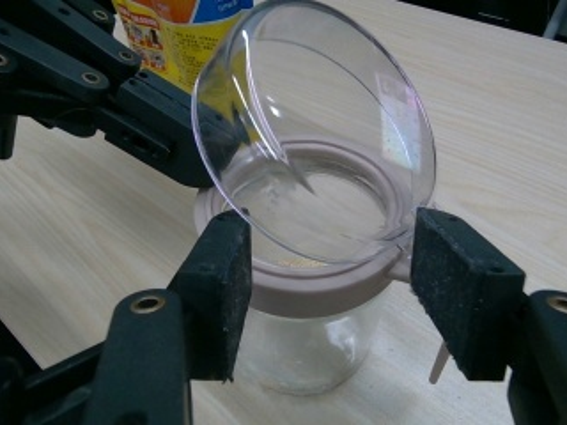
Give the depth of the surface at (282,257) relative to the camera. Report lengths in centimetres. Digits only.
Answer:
12.0
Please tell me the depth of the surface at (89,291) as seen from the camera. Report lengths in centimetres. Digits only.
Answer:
22.4
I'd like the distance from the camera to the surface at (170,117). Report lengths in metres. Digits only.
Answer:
0.123
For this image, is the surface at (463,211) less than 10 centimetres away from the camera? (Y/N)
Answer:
N.
